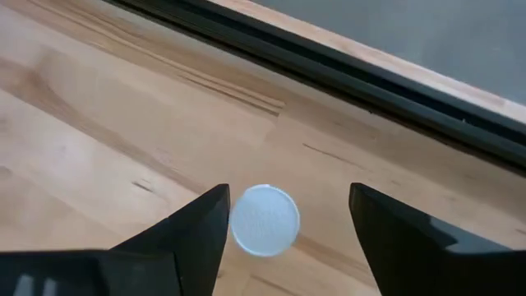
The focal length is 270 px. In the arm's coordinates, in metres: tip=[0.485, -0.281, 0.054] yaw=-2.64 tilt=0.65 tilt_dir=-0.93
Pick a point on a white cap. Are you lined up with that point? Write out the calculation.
White cap: pixel (265, 214)
Spot straight below the gripper: (295, 193)
Offset right in the image ≈ -0.012 m
Offset up in the image ≈ -0.009 m
Image right, in the arm's axes = (cos(yaw), sin(yaw)) = (cos(-2.64), sin(-2.64)) = (-0.877, -0.481)
Image up, in the arm's axes = (-sin(yaw), cos(yaw)) = (0.481, -0.877)
Move = offset right × image right + offset up × image up = -0.012 × (-0.877, -0.481) + (-0.009) × (0.481, -0.877) = (0.006, 0.014) m
Goal = tip + move = (0.485, -0.281) + (0.006, 0.014) = (0.491, -0.267) m
Length of the move = √(0.006² + 0.014²) = 0.015 m
Lined up (within 0.02 m)? 0.015 < 0.02, so yes
